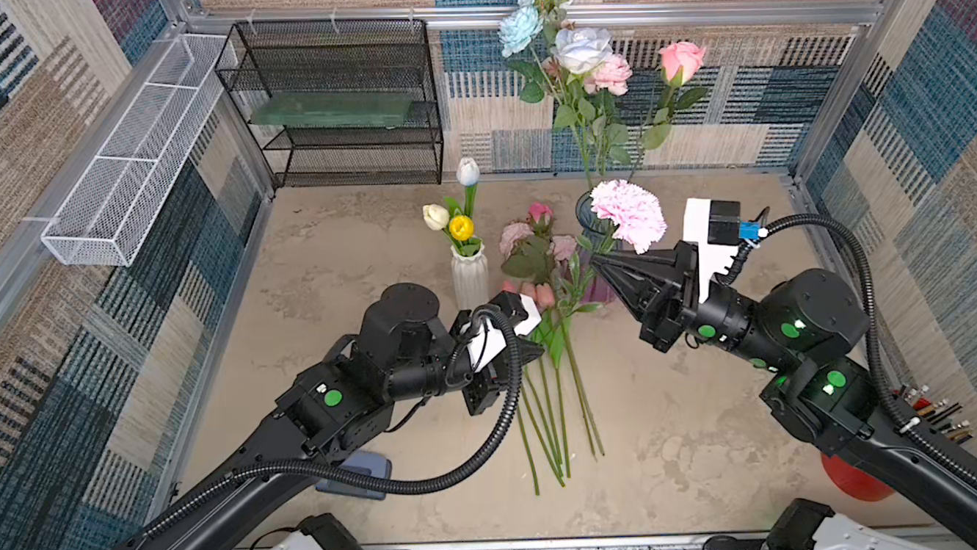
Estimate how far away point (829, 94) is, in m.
1.111
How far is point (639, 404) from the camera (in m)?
0.910
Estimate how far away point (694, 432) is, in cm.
87.8
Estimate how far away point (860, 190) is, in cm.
107.1
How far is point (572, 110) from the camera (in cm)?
79.8
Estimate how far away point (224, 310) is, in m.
1.085
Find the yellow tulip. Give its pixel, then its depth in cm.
(462, 228), 73.7 cm
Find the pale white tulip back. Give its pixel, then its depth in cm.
(468, 174), 81.4 cm
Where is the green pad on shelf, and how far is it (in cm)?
(280, 109), 100.1 cm
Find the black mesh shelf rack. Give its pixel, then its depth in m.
(354, 101), 1.087 m
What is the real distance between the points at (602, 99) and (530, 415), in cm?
50.9
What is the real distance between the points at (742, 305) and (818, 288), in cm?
7.7
